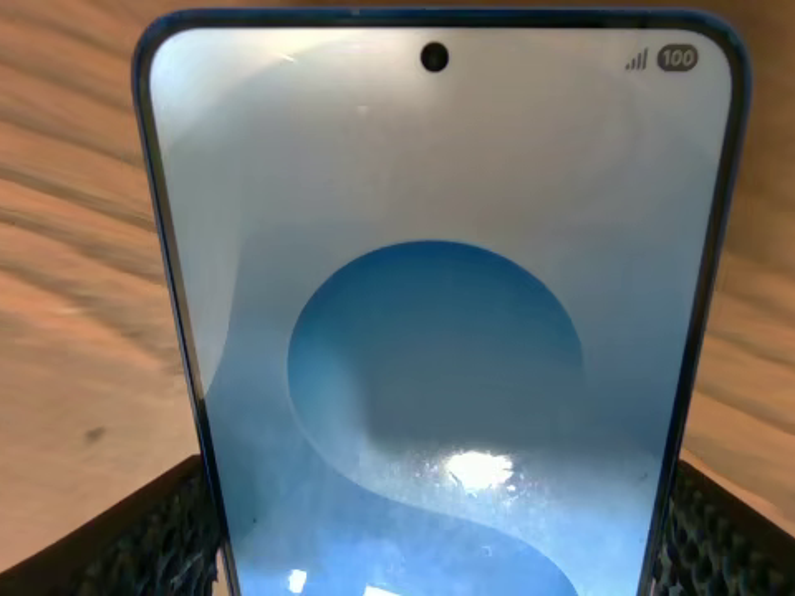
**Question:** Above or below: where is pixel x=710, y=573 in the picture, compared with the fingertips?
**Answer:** below

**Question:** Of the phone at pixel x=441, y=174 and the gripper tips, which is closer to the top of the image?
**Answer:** the phone at pixel x=441, y=174

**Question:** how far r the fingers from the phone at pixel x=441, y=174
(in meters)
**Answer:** 0.056

